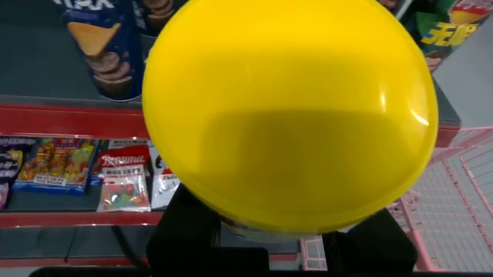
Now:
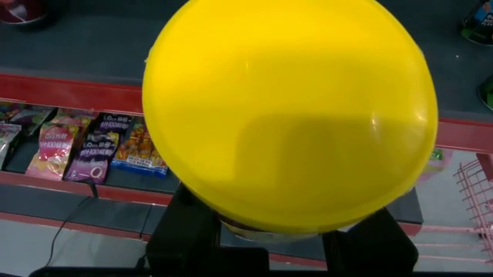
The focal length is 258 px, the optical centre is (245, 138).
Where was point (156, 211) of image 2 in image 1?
[81, 232]
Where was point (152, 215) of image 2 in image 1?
[77, 237]
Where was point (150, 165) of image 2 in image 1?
[64, 182]
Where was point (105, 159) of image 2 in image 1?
[5, 182]
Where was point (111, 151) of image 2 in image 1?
[13, 172]
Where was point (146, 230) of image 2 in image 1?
[73, 253]
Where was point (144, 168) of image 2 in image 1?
[56, 187]
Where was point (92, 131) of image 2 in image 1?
out of view
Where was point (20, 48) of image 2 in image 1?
out of view
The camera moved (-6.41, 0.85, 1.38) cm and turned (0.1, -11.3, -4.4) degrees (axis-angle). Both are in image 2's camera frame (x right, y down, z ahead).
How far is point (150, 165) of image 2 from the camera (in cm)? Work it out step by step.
In image 1: (64, 182)
Lens distortion: small
With the camera's turn undone = (64, 182) rotated by (-0.1, 11.3, 4.4) degrees = (129, 167)
Shift in x = 129 - 150 = -21 px
Pixels from centre = 129 - 245 = -116 px
Depth = (focal length * move right - pixels from centre * move ahead) / shift = (258 * (-6.41) - (-116) * 1.38) / (-21) = (-1653.78 - (-160.08)) / (-21) = -1493.7 / (-21) = 71.1 cm
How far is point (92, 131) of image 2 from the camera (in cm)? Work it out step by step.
In image 1: out of view, so can't triangulate
Depth by eye ≈ 79.0 cm
